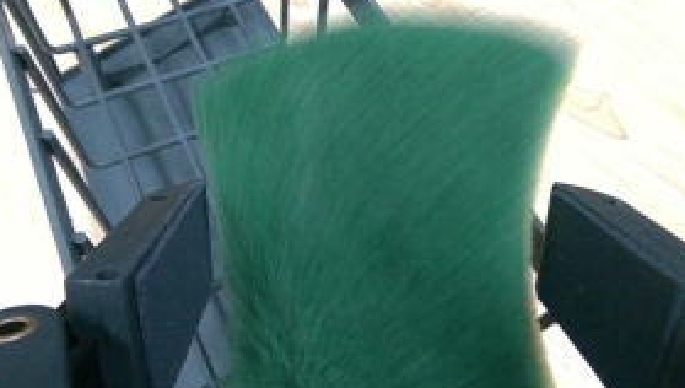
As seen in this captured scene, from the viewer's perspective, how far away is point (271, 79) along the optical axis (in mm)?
89

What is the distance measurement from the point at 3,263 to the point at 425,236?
185mm

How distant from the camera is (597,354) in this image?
8.1 cm

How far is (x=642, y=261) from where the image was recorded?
7.3 centimetres

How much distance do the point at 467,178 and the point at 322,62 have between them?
1.18 inches

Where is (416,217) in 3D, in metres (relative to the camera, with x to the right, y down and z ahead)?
(0.011, 0.004, 0.083)

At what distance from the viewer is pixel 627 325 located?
0.075 meters

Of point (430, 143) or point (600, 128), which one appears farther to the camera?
point (600, 128)

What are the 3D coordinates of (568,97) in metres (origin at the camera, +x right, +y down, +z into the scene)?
(0.114, -0.049, 0.273)

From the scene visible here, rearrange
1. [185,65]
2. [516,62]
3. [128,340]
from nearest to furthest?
[128,340]
[516,62]
[185,65]

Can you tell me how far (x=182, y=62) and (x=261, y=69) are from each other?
161 millimetres

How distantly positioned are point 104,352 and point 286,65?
0.051 m

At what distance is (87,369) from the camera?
63mm

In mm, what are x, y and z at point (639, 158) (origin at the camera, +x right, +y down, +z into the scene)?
(143, -17, 258)

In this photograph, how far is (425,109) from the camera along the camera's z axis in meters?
0.085

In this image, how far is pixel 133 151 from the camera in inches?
8.41

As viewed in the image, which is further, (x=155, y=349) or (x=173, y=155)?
(x=173, y=155)

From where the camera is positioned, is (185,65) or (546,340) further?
(185,65)

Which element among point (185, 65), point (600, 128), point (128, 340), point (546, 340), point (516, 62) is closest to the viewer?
point (128, 340)

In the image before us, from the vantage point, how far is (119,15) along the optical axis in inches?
10.57

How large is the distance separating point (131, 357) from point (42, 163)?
0.259 ft

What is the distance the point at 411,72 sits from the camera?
0.283 ft

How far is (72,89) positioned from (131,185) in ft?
0.181
